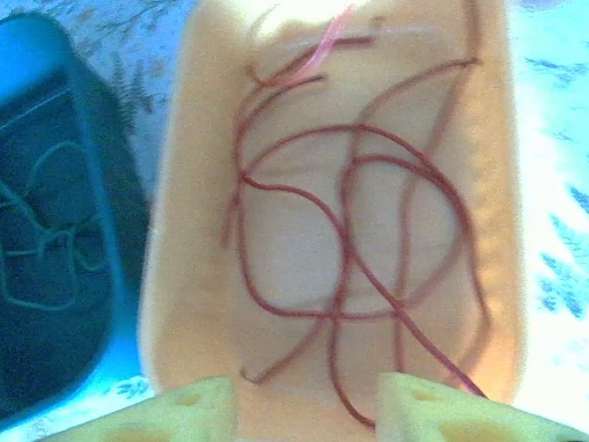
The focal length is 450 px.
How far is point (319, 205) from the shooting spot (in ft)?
0.852

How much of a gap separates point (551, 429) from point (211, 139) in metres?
0.224

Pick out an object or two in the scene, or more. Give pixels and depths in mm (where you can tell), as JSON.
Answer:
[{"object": "orange bin", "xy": [188, 236], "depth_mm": 236}, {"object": "red cable", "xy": [347, 237]}]

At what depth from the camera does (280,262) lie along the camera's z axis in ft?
0.850

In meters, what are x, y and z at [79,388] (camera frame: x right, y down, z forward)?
(-0.097, 0.075, 0.203)

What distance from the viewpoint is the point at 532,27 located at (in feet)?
0.837

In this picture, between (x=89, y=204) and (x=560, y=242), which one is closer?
(x=560, y=242)

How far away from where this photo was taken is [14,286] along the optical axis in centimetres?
30.8

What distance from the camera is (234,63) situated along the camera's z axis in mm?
277

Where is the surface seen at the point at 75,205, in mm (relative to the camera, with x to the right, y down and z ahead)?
(-150, -11, 311)

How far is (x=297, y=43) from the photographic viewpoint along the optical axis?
0.941 feet

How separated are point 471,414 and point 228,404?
0.045 metres

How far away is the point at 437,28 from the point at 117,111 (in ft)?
0.715

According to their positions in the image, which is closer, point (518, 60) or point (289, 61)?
point (518, 60)

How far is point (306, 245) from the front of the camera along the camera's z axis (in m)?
0.257

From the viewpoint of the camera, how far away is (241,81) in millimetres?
286

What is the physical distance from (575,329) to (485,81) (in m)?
0.131

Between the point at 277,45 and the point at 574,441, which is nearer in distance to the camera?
the point at 574,441
